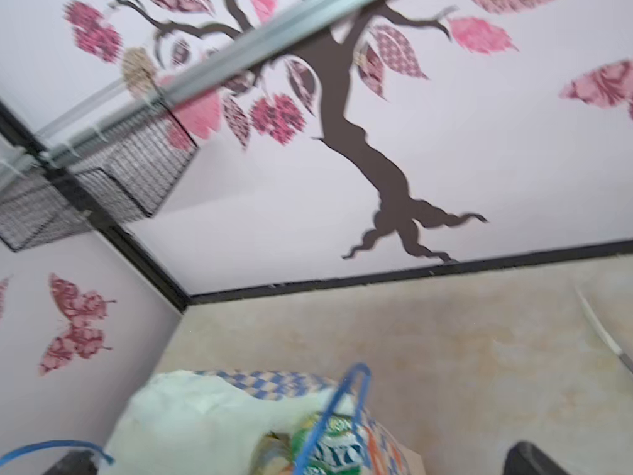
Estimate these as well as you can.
(1) Depth estimate for the green packet at pixel 334,464, please. Roughly is fine.
Solution: 40 centimetres
(2) Gripper needs to go left or right to reach the green packet at pixel 334,464?
Solution: Right
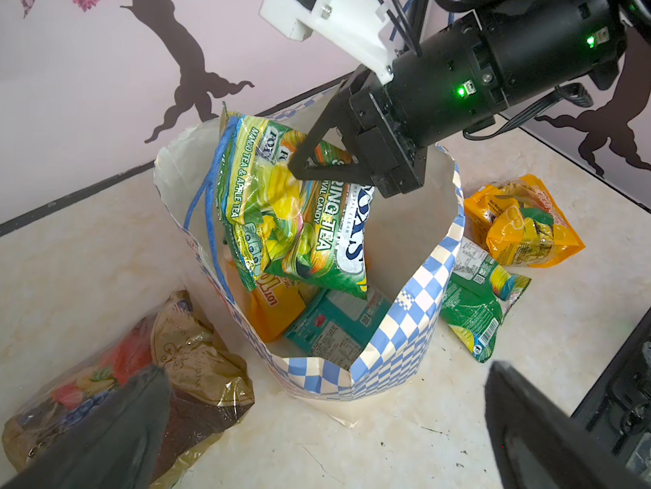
(3) Depth estimate for the teal packet at pixel 338,323, please. Roughly is fine.
Solution: 45 centimetres
(4) Gripper needs to go left or right to reach the teal packet at pixel 338,323?
Solution: Right
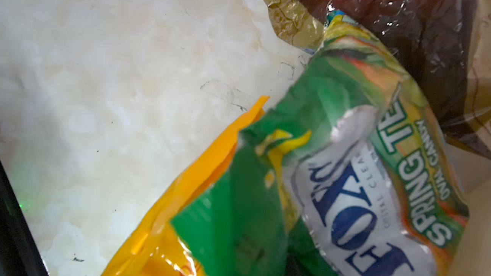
(5) Depth estimate for the green packet, please. Roughly is fine.
Solution: 8 centimetres
(6) Gripper needs to go left or right to reach the green packet?
Solution: Right
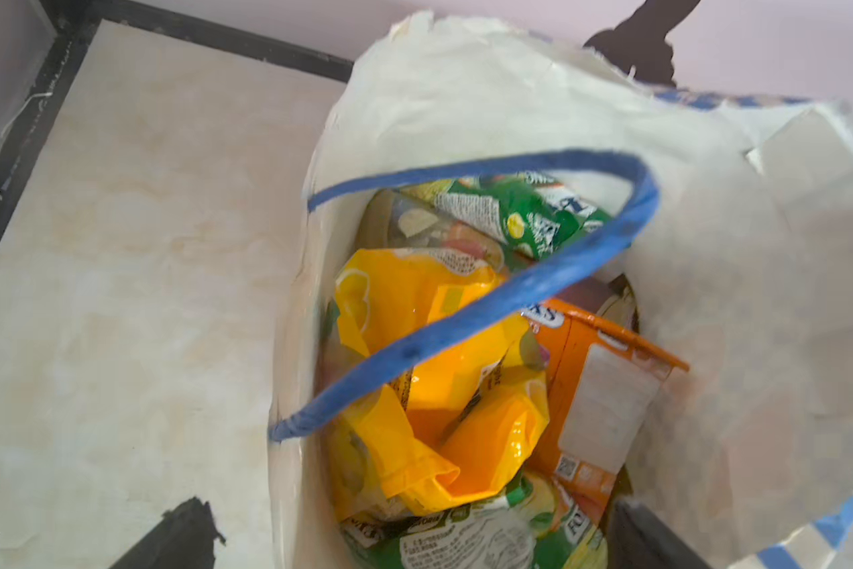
(7) Depth estimate for the yellow snack packet at pixel 430,429, please. Roughly is fine.
Solution: 20 centimetres
(8) Gripper needs to go left or right to reach the yellow snack packet at pixel 430,429?
Solution: Right
